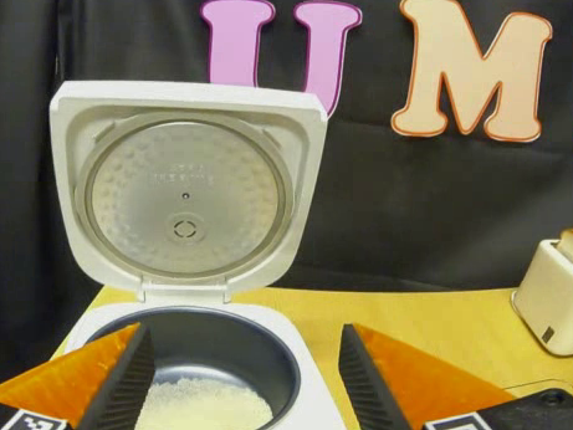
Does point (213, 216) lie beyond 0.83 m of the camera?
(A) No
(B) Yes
A
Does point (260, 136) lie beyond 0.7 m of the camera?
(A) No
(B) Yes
A
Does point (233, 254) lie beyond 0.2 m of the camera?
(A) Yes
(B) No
A
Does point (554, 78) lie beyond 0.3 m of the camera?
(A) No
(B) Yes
B
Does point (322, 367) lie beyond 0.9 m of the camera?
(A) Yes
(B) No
B
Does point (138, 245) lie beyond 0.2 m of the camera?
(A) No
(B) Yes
B
